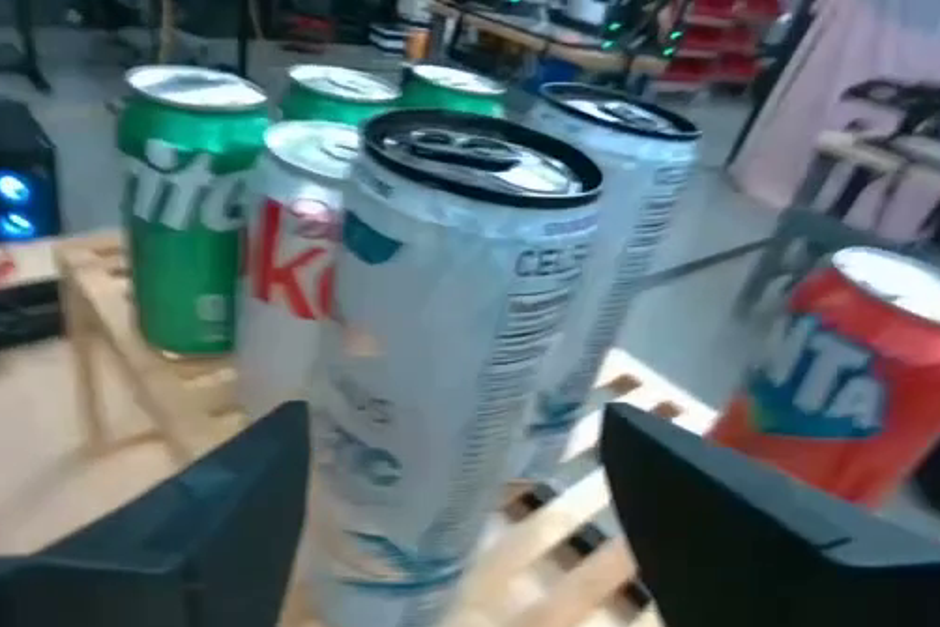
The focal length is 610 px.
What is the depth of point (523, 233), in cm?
11.9
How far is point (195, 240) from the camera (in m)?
0.255
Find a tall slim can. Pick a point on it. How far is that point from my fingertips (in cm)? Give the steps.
Where the fingertips would meet: pixel (472, 433), depth: about 10.9 cm
Tall slim can: pixel (446, 354), depth: about 13.6 cm
Forward = object depth - fingertip depth = 13.6 - 10.9 = 2.7 cm
Right of the fingertips: about -0.3 cm
Down from the fingertips: about -1.3 cm
Straight-line distance = sqrt(forward^2 + right^2 + down^2) = sqrt(2.7^2 + (-0.3)^2 + (-1.3)^2) = 3.0 cm
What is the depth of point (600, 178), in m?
0.134
